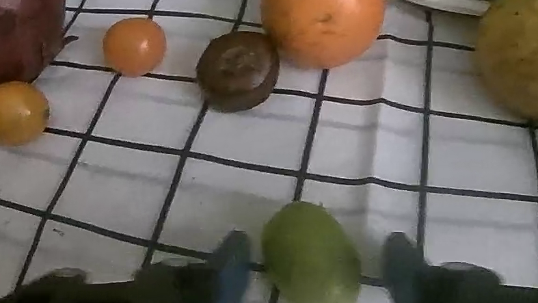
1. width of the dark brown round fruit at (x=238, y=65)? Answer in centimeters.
About 3.4 centimeters.
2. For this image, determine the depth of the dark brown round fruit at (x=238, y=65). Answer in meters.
About 0.201 meters.
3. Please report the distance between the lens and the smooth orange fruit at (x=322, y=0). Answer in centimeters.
About 19.3 centimeters.
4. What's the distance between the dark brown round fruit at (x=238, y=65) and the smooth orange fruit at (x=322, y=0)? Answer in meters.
About 0.042 meters.
